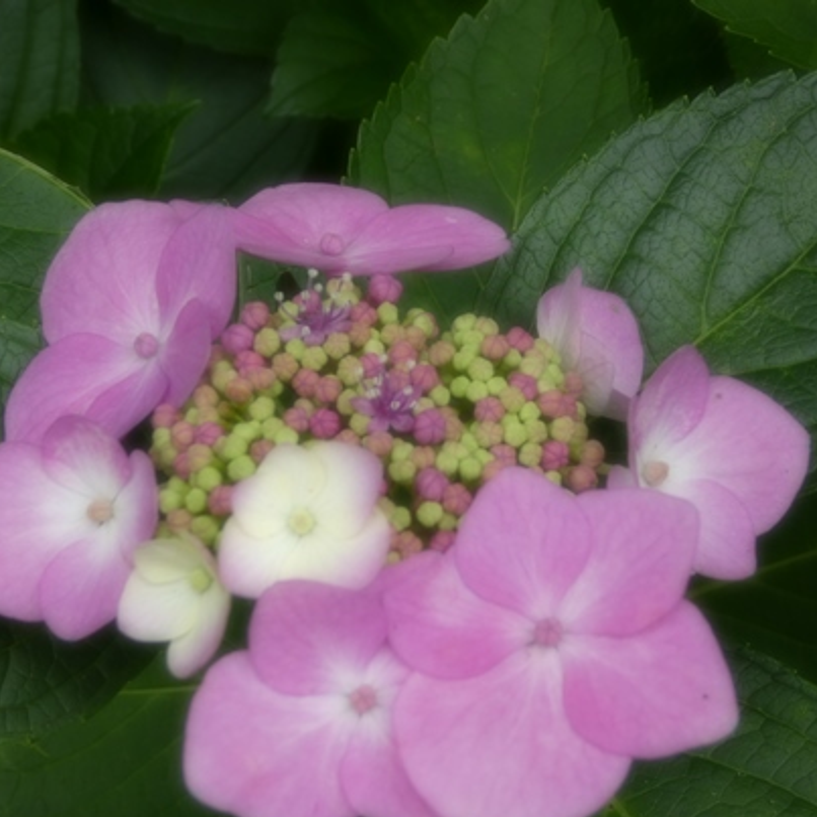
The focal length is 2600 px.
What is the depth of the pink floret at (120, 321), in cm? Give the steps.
Edge pixels: (190, 201), (118, 439)
Real size ≈ 4.2 cm
Size in the image = √((190 − 118)² + (439 − 201)²) = 249 px
Depth = focal length × real size / size in the image = 2600 × 4.2 / 249 = 43.9 cm
